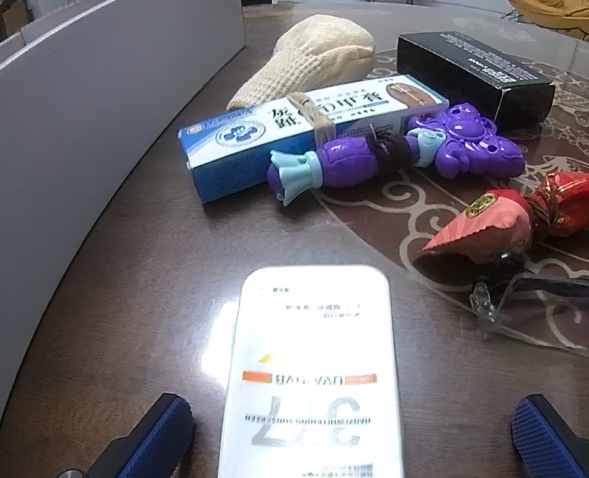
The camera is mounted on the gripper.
[request] Which has the lower depth value, the black box located at (x=473, y=74) or the red packet located at (x=527, y=220)?
[reply] red packet
[request] Could you figure out which of the spot at (x=160, y=106) and the spot at (x=210, y=165) is farther away?
[reply] spot at (x=160, y=106)
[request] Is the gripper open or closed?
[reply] The gripper is open.
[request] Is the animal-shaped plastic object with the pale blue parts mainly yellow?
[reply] No, the animal-shaped plastic object is mainly purple.
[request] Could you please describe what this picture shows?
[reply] The picture shows a brown tabletop holding a white item with printed text, boxes, a purple plastic item, a red wrapped item and a cream-coloured cloth item, with gripper fingers visible at the lower edge.
[request] Estimate depth: the purple toy located at (x=396, y=152). Use cm. Just the number.
[reply] 16.5
